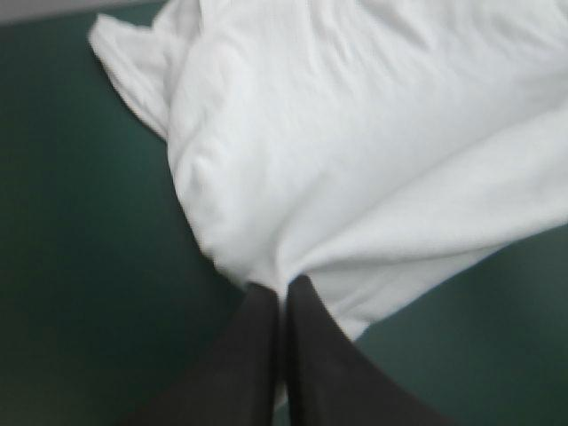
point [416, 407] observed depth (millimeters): 62
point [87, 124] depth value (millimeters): 368
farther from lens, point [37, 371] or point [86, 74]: point [86, 74]
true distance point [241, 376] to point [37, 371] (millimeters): 292
